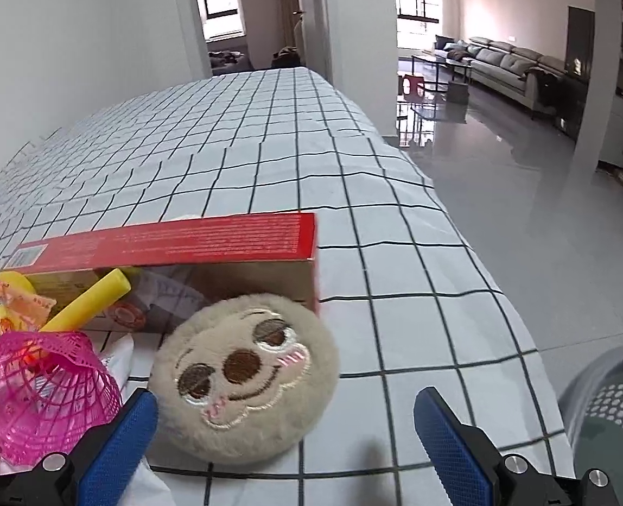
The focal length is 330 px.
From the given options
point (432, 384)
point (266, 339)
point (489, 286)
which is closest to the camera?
point (266, 339)

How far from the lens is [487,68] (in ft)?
12.697

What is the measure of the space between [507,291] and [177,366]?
1367mm

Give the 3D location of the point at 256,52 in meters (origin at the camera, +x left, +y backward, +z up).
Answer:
(0.824, -4.879, 3.433)

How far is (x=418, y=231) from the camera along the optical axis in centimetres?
22.9

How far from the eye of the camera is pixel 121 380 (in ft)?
0.444

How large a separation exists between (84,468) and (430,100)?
4.072m

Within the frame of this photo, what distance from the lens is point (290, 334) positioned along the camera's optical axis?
4.69 inches

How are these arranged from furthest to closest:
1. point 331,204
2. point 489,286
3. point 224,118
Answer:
point 224,118 > point 331,204 > point 489,286

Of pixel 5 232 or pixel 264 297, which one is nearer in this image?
pixel 264 297

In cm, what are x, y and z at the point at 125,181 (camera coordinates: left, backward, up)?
(21.1, -33.8, 9.0)

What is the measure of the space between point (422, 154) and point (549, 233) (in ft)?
3.296

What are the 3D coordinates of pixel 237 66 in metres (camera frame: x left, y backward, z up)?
(0.821, -3.539, 2.301)

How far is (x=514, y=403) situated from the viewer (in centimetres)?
12.7

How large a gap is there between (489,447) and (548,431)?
8.3 cm

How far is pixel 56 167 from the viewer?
1.494 feet

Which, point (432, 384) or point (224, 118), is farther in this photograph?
point (224, 118)

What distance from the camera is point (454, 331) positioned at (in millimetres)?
162

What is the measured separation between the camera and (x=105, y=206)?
0.296 meters

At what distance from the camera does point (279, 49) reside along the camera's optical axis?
4861 mm

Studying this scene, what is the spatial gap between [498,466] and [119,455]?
0.330ft

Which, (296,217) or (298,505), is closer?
(298,505)

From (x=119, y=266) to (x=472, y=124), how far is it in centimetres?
340.8
